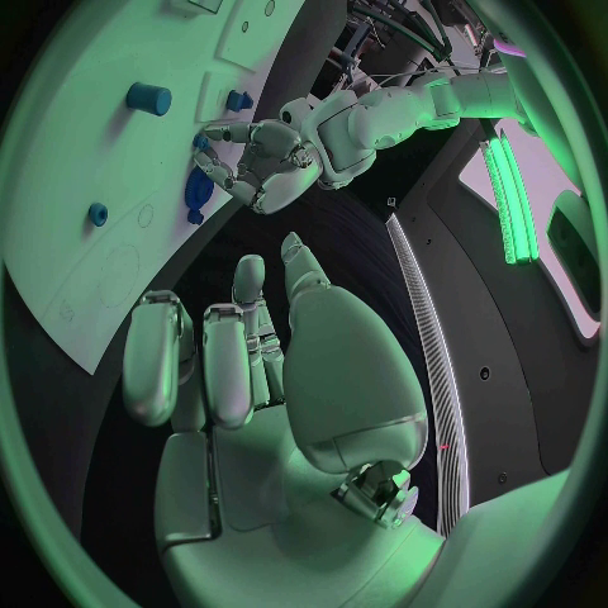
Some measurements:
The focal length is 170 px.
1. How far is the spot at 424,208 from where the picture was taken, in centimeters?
203.0 cm
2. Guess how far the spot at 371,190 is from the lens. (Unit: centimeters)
246.8 cm
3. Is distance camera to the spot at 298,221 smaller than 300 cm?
yep
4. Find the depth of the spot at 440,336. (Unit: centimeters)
141.0 cm
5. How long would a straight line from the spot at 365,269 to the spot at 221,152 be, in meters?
1.493 m
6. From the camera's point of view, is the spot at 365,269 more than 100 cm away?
yep
